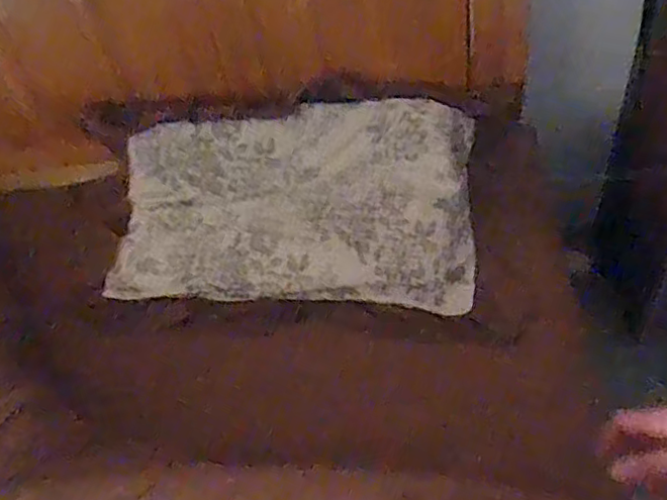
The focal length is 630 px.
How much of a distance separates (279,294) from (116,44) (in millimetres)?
529

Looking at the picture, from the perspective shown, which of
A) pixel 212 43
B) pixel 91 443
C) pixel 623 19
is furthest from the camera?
pixel 212 43

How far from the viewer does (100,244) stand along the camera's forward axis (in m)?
1.182

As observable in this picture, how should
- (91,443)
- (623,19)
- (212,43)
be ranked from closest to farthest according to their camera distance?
1. (91,443)
2. (623,19)
3. (212,43)

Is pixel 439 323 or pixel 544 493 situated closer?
pixel 544 493

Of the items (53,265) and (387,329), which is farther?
(53,265)

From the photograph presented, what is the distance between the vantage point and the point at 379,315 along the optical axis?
1036 mm

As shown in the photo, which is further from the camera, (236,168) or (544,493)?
(236,168)

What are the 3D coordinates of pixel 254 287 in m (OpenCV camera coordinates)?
(-0.133, 0.063, 1.062)

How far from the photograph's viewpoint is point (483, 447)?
0.916 metres

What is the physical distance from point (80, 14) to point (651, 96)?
99.6 centimetres

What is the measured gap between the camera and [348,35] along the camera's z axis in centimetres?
107.1

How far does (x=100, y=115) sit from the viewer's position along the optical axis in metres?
1.153

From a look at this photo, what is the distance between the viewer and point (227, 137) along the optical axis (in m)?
1.120

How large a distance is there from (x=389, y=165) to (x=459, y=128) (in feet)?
0.450

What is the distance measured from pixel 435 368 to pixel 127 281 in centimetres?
55.8

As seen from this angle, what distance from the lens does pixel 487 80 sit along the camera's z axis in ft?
3.716

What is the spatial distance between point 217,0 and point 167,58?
0.153 m

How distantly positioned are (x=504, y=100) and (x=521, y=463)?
0.635m

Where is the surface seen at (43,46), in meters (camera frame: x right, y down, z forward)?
(-0.511, -0.358, 1.117)

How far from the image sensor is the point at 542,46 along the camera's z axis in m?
1.079

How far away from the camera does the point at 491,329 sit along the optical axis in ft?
3.288

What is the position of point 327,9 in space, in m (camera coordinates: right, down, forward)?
(-0.009, -0.399, 1.049)
